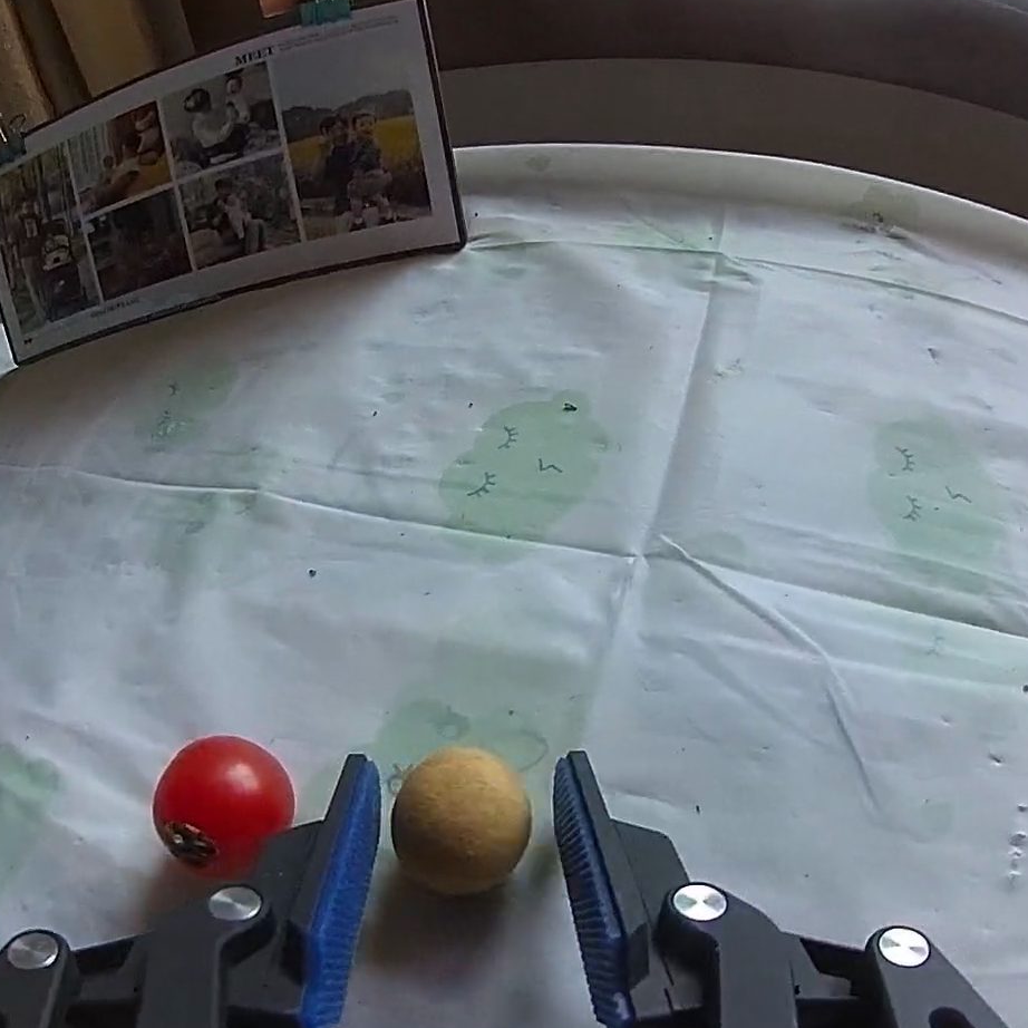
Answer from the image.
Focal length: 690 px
grip width for the brown round fruit at (463, 816) (cm) = 2.4
the clipped photo board at (290, 152) or the brown round fruit at (463, 816) nearer camera = brown round fruit
